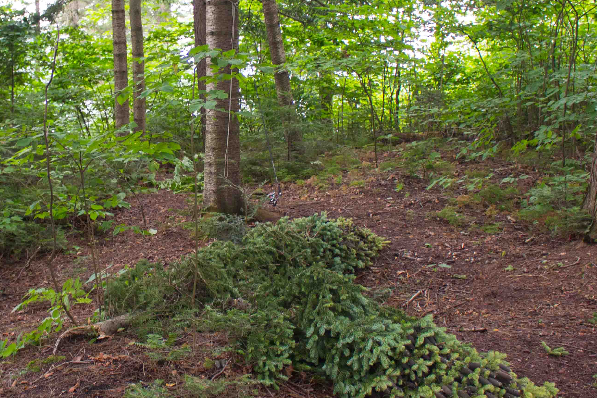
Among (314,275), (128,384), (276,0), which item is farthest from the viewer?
(276,0)

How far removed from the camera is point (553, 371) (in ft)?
11.4

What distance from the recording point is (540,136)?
615 cm

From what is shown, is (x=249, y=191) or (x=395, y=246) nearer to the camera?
(x=395, y=246)

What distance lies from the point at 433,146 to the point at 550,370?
5.49 meters

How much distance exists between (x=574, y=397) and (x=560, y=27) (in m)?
5.28

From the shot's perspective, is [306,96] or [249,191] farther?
[306,96]

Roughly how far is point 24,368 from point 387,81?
8.50m

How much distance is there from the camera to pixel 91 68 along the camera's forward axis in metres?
10.3

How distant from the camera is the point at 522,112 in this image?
326 inches

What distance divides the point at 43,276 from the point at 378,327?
3.37 metres

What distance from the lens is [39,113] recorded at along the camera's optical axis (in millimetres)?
4940

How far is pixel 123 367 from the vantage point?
298 cm

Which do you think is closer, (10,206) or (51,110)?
(51,110)

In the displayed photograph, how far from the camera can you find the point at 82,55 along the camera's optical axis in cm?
1056

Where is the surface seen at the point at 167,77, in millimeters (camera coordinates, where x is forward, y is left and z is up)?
(3259, 762, 708)

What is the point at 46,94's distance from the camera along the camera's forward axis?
2794 millimetres

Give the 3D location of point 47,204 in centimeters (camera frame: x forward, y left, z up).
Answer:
(374, 171, -4)

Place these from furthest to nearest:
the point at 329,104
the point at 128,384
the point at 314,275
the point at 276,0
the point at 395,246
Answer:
the point at 329,104 → the point at 276,0 → the point at 395,246 → the point at 314,275 → the point at 128,384

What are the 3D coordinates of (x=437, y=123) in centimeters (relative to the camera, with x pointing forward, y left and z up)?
(967, -211, 121)

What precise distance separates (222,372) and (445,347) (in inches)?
42.0

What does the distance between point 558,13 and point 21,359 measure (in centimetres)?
652

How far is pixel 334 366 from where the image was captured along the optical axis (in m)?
3.06
